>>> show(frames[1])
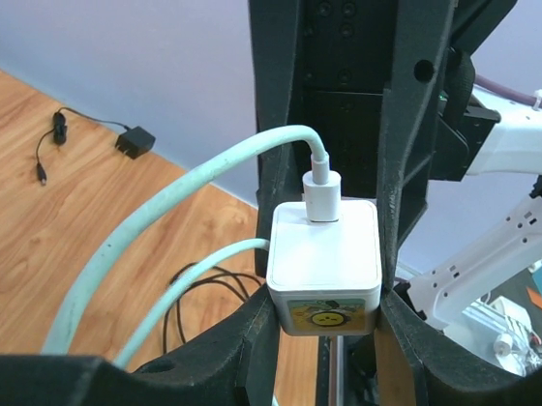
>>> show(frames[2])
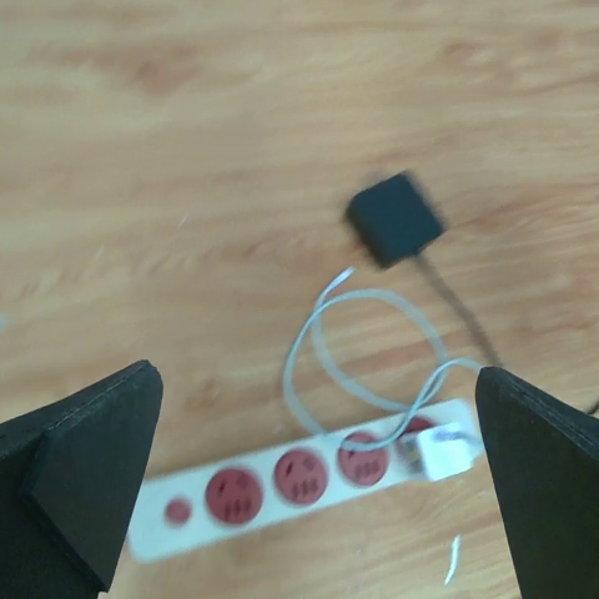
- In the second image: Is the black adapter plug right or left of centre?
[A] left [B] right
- B
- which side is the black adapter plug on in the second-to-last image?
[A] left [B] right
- A
